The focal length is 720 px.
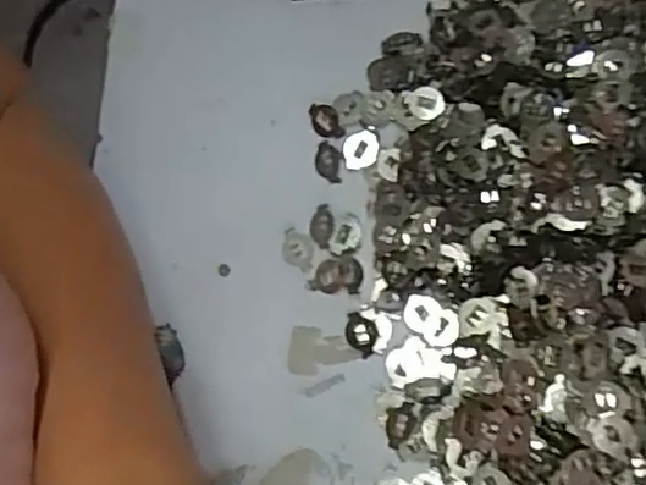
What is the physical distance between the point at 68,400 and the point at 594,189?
0.238 m

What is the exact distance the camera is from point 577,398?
0.996 ft

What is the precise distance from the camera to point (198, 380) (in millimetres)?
362

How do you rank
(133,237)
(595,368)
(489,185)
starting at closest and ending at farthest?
(595,368) < (489,185) < (133,237)

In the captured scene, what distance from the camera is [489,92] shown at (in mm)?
346

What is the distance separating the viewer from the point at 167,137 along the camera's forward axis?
1.293 feet

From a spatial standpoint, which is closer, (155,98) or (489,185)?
(489,185)

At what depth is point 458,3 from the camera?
15.08 inches

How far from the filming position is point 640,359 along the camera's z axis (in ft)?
0.994

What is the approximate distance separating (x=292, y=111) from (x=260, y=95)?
0.021 m

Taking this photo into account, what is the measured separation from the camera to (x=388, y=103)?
37.1 centimetres

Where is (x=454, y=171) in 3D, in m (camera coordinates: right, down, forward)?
(0.065, -0.035, 0.347)

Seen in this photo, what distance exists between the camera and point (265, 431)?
0.350m

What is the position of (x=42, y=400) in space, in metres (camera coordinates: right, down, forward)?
(-0.104, 0.060, 0.295)

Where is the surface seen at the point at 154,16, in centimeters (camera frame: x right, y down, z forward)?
(-9.0, -12.4, 41.8)

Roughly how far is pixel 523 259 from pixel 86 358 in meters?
0.193

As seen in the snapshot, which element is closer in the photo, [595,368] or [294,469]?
[595,368]

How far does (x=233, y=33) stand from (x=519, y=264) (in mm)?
201

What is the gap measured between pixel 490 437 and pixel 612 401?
0.185 ft

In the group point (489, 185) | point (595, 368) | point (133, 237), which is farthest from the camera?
point (133, 237)

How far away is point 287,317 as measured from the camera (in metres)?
0.361

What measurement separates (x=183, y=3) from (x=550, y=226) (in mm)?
236

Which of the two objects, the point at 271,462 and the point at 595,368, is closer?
the point at 595,368
